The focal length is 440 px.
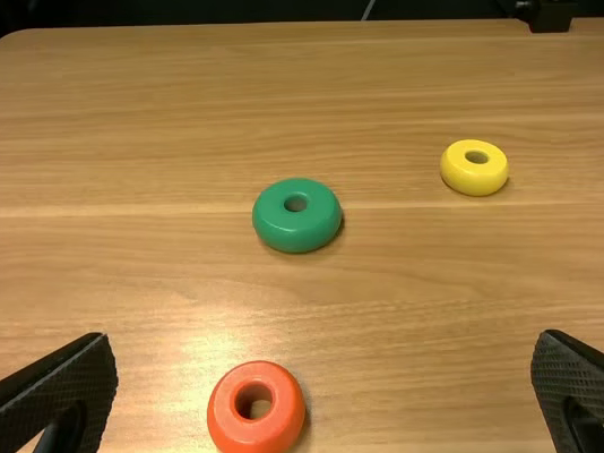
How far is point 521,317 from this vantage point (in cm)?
24.0

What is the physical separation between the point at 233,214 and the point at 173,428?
0.472ft

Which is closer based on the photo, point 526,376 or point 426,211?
point 526,376

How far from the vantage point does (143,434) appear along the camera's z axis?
0.21 metres

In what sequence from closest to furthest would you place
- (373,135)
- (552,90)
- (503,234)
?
(503,234), (373,135), (552,90)

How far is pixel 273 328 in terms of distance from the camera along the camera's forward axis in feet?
0.80

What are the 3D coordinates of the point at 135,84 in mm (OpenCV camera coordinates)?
(-172, -147, 456)

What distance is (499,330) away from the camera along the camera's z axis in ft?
0.78

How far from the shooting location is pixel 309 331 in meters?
0.24

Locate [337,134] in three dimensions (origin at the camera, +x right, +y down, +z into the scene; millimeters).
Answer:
(31, -79, 376)

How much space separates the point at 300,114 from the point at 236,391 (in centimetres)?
26.6

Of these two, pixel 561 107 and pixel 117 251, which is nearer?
pixel 117 251

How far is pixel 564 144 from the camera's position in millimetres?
352

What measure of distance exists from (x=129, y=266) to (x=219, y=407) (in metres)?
0.12

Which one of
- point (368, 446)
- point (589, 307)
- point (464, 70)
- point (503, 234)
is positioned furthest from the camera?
point (464, 70)

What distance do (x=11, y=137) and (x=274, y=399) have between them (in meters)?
0.35

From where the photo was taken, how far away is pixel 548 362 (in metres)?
0.08

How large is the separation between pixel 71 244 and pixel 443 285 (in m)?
0.24

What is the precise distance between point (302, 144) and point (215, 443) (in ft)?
0.79

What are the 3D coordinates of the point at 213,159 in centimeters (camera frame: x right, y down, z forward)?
(-7.1, -5.4, 35.8)

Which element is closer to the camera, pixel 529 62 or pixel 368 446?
pixel 368 446

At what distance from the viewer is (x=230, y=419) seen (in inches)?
7.51

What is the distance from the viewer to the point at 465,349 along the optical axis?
0.752ft
